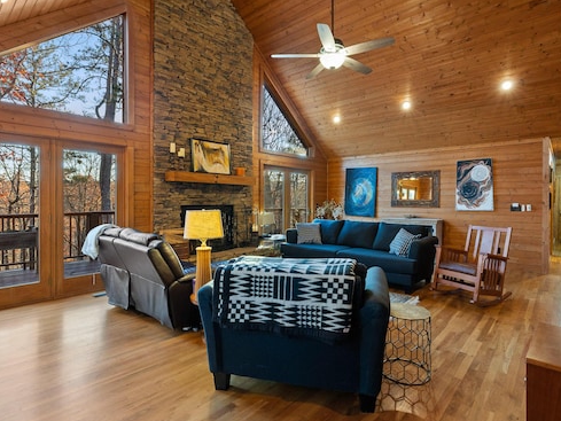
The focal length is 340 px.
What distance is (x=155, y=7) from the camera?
524 cm

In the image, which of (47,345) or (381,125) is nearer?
(47,345)

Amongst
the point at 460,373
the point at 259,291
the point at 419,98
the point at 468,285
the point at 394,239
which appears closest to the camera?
the point at 259,291

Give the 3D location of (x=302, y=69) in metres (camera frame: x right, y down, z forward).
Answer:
(0.45, -2.85, 6.74)

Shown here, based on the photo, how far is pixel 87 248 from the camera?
13.2 feet

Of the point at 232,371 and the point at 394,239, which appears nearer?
the point at 232,371

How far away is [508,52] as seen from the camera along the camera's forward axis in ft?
15.8

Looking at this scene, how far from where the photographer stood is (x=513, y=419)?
6.39ft

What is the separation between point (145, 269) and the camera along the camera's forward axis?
3320mm

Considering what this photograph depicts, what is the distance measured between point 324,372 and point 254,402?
0.50 meters

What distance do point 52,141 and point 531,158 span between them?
760cm

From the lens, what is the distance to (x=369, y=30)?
5.49m

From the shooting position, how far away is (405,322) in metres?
3.16

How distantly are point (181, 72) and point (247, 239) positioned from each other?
327cm

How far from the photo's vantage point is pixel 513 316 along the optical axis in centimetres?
366

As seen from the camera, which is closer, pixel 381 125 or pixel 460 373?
pixel 460 373

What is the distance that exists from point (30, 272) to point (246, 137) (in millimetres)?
4149

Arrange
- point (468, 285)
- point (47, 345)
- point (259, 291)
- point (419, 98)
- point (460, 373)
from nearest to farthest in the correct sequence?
1. point (259, 291)
2. point (460, 373)
3. point (47, 345)
4. point (468, 285)
5. point (419, 98)

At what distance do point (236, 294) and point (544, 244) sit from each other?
6226 mm

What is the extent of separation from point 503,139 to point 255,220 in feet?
16.4

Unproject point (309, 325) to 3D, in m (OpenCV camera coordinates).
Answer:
(0.17, 0.66, 1.94)

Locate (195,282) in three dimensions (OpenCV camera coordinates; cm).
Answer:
(-78, 66, 312)

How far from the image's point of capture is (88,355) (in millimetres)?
2806
